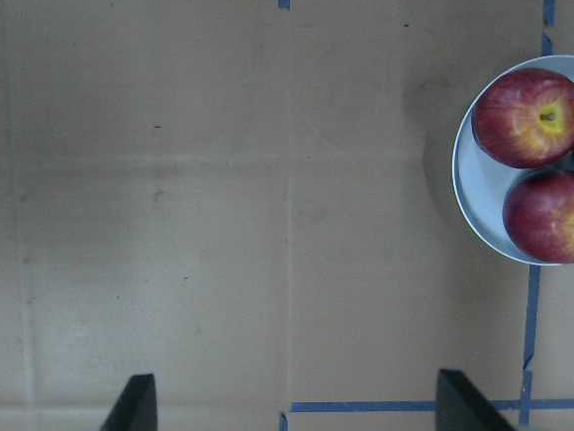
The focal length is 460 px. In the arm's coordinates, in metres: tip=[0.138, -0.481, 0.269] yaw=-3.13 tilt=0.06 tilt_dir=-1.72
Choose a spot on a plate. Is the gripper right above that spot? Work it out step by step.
Plate: at (482, 181)
Spot straight below the gripper: (272, 266)
Offset right in the picture ~ 0.191 m
Offset up in the picture ~ 0.076 m
Picture right, in the arm's axes = (cos(yaw), sin(yaw)) = (cos(-3.13), sin(-3.13)) = (-1.000, -0.012)
Picture up, in the arm's axes = (-sin(yaw), cos(yaw)) = (0.012, -1.000)
Move = offset right * picture right + offset up * picture up = 0.191 * (-1.000, -0.012) + 0.076 * (0.012, -1.000) = (-0.190, -0.078) m
Target = tip + move = (0.138, -0.481) + (-0.190, -0.078) = (-0.052, -0.559) m
Length of the move = sqrt((-0.190)**2 + (-0.078)**2) = 0.205 m
Lined up (within 0.02 m)? 0.205 >= 0.02, so no
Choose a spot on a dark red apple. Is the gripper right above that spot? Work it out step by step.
Dark red apple: at (525, 113)
Spot straight below the gripper: (272, 266)
Offset right in the picture ~ 0.192 m
Offset up in the picture ~ 0.126 m
Picture right, in the arm's axes = (cos(yaw), sin(yaw)) = (cos(-3.13), sin(-3.13)) = (-1.000, -0.012)
Picture up, in the arm's axes = (-sin(yaw), cos(yaw)) = (0.012, -1.000)
Move = offset right * picture right + offset up * picture up = 0.192 * (-1.000, -0.012) + 0.126 * (0.012, -1.000) = (-0.190, -0.128) m
Target = tip + move = (0.138, -0.481) + (-0.190, -0.128) = (-0.052, -0.609) m
Length of the move = sqrt((-0.190)**2 + (-0.128)**2) = 0.229 m
Lined up (within 0.02 m)? 0.229 >= 0.02, so no
